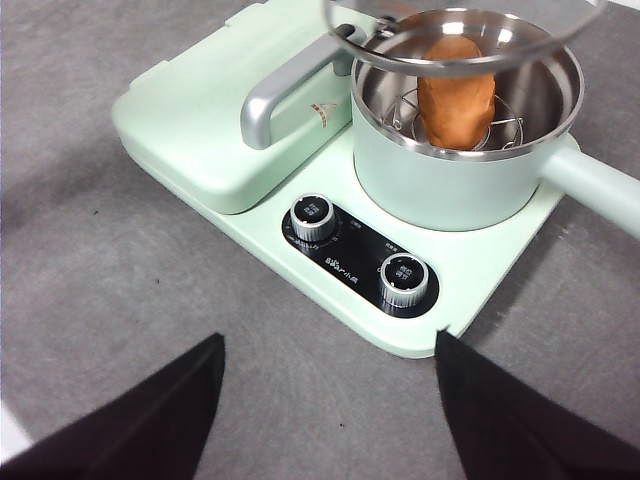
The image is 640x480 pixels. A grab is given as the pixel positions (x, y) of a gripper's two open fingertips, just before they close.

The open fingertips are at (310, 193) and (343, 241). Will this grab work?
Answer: Yes

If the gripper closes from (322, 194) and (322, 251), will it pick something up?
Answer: No

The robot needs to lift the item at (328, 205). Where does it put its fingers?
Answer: [[310, 188], [321, 259]]

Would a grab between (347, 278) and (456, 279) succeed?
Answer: Yes

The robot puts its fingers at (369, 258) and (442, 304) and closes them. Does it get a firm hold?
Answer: Yes

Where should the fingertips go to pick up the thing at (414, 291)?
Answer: [[364, 274], [440, 291]]

